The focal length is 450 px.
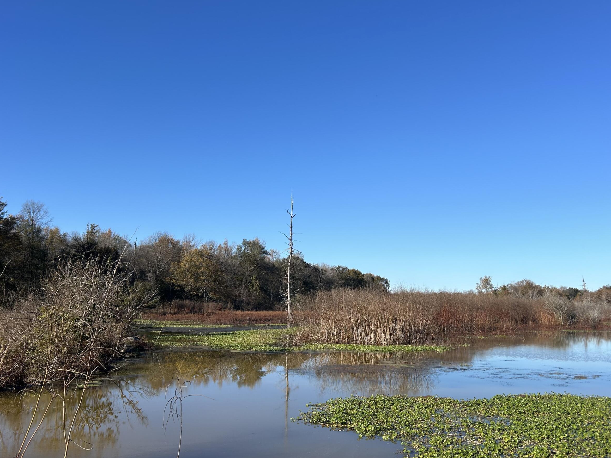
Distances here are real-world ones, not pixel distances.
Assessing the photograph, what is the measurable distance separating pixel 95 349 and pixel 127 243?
3329 mm

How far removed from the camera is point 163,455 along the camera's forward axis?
6.38 m

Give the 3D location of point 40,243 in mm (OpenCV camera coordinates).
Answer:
(-19826, 1131, 34627)

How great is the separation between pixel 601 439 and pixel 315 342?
14831 millimetres

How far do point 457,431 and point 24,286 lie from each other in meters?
26.4

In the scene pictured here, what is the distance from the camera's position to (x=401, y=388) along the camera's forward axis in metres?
10.9

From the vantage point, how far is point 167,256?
4973cm

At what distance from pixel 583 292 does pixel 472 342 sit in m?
43.9

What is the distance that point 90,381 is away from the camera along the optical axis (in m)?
11.5

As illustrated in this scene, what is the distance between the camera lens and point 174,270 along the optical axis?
42.0 meters

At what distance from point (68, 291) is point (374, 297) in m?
13.4

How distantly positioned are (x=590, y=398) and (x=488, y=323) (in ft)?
70.6

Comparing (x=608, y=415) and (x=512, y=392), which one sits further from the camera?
(x=512, y=392)

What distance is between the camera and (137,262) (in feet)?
145

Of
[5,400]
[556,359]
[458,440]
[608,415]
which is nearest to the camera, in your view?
[458,440]

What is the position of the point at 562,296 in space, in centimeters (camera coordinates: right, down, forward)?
(2278, 607, 3857)

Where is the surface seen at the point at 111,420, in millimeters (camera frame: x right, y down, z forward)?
(-3553, 3532, 8334)

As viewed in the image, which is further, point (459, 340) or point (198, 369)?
point (459, 340)

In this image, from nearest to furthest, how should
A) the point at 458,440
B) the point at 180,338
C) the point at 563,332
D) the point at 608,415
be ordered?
the point at 458,440, the point at 608,415, the point at 180,338, the point at 563,332

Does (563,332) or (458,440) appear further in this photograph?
(563,332)

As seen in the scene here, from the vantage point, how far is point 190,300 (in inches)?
1583

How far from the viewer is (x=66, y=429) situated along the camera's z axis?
7709 mm

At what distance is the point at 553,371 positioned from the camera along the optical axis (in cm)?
1420
